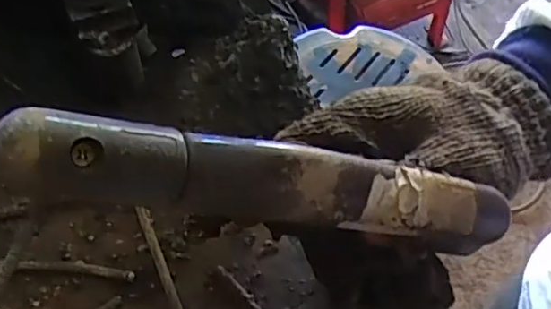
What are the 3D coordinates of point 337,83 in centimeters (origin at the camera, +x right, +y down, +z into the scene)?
(10.0, -11.5, 96.5)

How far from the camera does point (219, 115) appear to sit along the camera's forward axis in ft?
1.191

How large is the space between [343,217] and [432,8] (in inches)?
53.53

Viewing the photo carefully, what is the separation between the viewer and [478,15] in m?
1.768

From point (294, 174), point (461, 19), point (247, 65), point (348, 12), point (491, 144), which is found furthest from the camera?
point (461, 19)

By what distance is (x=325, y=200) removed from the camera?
0.185 m

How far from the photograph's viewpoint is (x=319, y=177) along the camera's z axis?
0.605 feet

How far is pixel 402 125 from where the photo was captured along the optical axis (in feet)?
0.854

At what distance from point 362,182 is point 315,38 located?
0.835 m

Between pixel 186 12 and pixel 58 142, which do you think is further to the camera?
pixel 186 12

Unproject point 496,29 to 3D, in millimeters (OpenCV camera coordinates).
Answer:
(659, -374, 1772)

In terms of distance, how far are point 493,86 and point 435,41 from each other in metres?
1.414

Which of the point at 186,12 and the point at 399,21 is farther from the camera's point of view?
the point at 399,21

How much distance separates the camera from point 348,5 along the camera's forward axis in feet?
4.376

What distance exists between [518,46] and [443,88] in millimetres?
60

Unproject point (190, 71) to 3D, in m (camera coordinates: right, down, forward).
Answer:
(-0.054, -0.053, 0.377)

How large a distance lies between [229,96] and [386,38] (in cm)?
72.4

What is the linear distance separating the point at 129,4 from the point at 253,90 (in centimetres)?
8.7

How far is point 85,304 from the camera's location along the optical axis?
30.5 centimetres

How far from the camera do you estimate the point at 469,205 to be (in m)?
0.223

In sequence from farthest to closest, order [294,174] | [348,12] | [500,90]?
[348,12]
[500,90]
[294,174]

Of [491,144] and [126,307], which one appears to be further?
[126,307]

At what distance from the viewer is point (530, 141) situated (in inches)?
10.92
